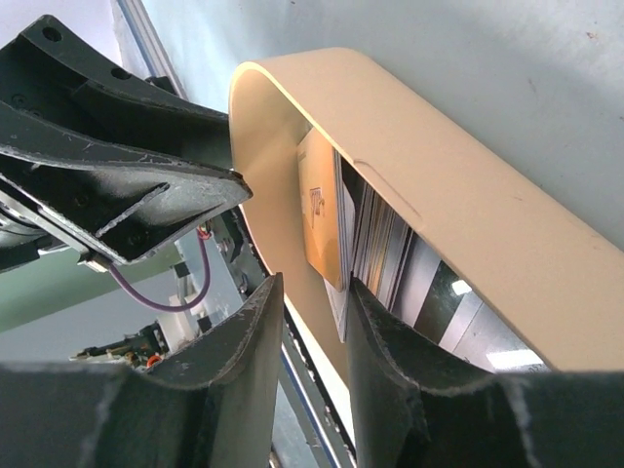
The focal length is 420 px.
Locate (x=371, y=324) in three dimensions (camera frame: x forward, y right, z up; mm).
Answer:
(97, 14, -21)

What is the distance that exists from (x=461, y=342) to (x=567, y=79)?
8.6 centimetres

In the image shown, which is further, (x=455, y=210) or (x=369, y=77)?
(x=369, y=77)

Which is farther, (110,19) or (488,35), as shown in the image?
(110,19)

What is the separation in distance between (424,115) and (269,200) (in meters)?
0.100

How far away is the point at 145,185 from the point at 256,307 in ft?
0.337

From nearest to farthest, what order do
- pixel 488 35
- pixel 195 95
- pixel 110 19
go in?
pixel 488 35
pixel 195 95
pixel 110 19

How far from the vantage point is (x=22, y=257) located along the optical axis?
29.7cm

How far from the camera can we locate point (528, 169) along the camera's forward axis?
111mm

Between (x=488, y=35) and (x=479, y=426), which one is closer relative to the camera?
(x=479, y=426)

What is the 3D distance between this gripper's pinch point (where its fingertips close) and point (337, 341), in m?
0.045

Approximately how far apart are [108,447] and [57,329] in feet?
7.530

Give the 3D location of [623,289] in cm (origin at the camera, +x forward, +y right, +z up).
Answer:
(8.4, 6.4, -1.1)

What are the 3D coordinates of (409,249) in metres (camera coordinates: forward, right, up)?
(0.145, 0.033, -0.005)

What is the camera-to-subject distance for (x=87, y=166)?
17.1 cm

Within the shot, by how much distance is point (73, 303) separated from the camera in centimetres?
203.2

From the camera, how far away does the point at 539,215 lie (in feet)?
0.316

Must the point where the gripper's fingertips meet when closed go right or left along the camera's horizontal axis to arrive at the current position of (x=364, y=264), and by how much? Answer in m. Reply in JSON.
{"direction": "right", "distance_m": 0.020}

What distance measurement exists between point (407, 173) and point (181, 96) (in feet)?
1.179

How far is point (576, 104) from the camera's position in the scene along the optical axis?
0.094m

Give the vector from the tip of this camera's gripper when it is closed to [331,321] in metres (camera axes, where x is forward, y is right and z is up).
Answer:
(0.038, 0.009, -0.022)

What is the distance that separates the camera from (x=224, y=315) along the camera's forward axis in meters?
0.646

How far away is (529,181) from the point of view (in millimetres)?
105

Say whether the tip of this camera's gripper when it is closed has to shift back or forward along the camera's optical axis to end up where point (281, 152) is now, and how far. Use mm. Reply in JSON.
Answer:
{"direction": "forward", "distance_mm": 45}

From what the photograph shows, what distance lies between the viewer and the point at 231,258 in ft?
1.434

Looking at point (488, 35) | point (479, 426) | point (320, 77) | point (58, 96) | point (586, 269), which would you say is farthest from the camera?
point (58, 96)

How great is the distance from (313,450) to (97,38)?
62.1 cm
